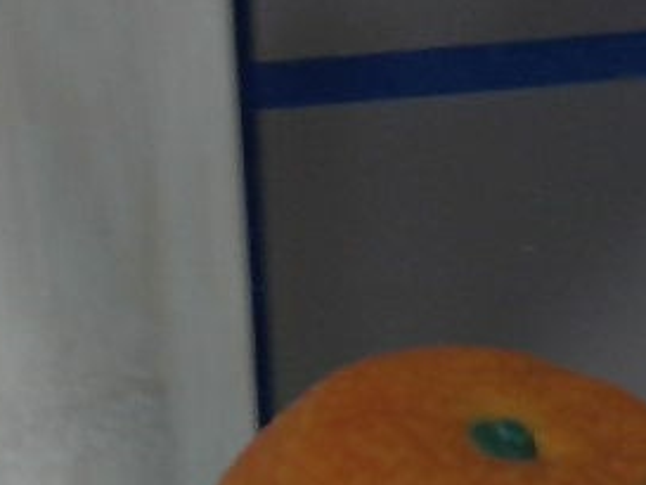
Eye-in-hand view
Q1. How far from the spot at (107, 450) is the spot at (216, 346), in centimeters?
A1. 3.5 cm

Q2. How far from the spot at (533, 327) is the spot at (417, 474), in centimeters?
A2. 11.0 cm

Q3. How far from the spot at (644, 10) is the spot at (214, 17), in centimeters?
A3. 8.4 cm

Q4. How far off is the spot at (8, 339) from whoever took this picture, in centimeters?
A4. 23.2 cm

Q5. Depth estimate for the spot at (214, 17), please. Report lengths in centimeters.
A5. 21.0 cm

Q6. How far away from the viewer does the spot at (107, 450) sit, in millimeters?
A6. 243 mm

